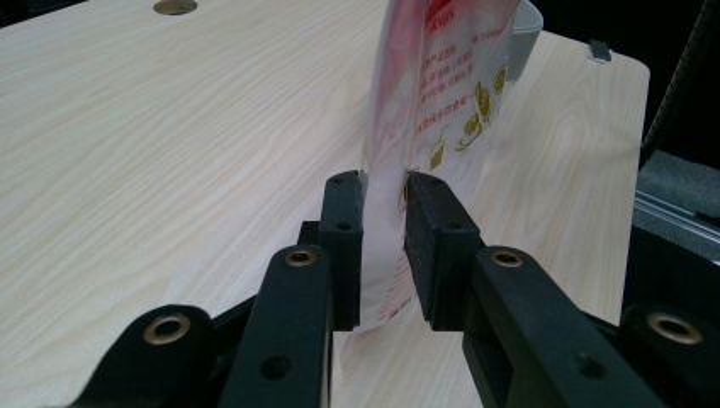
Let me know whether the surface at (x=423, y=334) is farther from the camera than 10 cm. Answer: yes
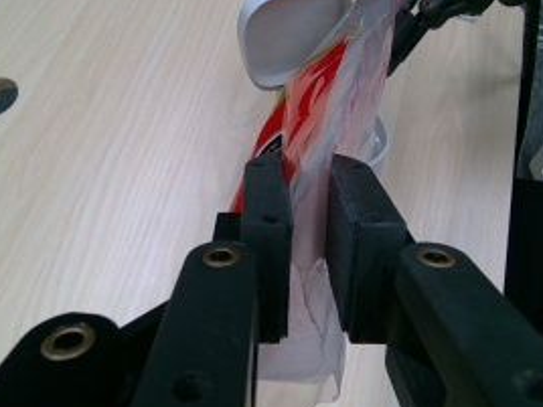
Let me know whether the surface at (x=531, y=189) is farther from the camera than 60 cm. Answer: no
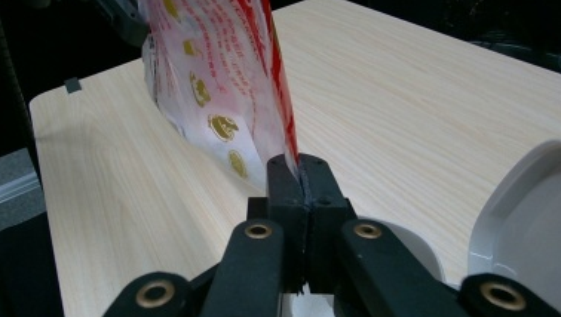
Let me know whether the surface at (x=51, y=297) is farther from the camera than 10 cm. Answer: yes
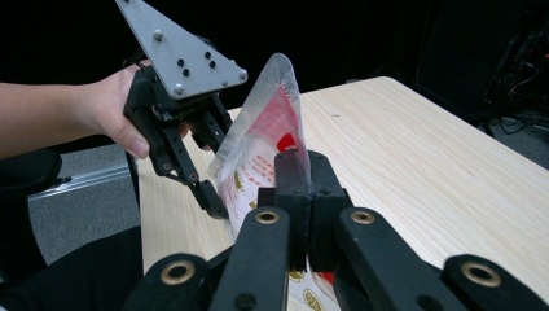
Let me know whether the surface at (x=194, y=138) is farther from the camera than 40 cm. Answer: no
